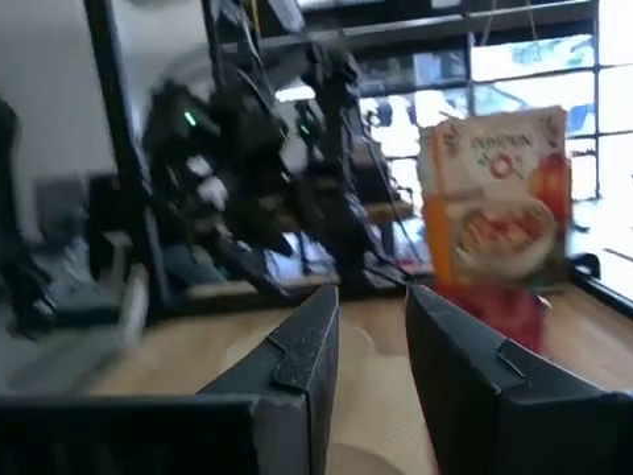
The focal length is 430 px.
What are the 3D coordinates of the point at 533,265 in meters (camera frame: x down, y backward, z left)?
(0.045, -0.649, -0.341)

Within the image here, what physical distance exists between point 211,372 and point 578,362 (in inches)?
17.51

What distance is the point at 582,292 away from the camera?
0.643 meters

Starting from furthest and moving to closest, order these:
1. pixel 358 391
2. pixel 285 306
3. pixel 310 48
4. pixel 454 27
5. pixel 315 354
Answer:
pixel 454 27 → pixel 285 306 → pixel 310 48 → pixel 358 391 → pixel 315 354

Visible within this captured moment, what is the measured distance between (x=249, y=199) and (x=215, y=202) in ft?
0.111

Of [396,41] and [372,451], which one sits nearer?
[372,451]

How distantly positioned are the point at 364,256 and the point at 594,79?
382.8cm

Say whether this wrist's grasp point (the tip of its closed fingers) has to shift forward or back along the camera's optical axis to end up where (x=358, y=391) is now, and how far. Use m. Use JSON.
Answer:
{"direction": "forward", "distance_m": 0.365}

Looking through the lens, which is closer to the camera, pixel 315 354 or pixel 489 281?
pixel 315 354

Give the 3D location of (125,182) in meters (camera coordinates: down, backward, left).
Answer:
(-0.092, -0.741, 0.320)

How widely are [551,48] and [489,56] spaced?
53.5 centimetres

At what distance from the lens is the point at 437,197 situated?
2.097ft

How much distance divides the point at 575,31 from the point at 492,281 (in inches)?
148.57

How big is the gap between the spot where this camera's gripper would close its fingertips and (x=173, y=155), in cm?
40.2

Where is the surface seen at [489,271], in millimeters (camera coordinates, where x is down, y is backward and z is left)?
(52, -644, -269)

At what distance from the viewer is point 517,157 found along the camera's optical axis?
25.22 inches

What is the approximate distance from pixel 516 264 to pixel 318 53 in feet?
1.461

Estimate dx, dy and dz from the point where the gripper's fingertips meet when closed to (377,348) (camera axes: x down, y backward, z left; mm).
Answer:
(129, -454, -64)

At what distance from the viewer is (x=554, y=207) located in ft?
2.122

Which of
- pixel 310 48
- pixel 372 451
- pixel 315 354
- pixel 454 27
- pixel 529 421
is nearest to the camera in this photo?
pixel 529 421

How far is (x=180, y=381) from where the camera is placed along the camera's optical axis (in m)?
0.548

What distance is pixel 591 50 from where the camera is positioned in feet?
11.250

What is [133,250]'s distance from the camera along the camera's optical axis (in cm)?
76.0

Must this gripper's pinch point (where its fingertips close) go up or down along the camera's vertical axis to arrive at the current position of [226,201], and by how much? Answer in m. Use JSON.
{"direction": "up", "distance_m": 0.055}

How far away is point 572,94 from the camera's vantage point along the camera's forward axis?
3539 mm

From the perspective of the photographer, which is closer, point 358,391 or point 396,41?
point 358,391

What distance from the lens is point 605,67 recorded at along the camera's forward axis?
3.449 meters
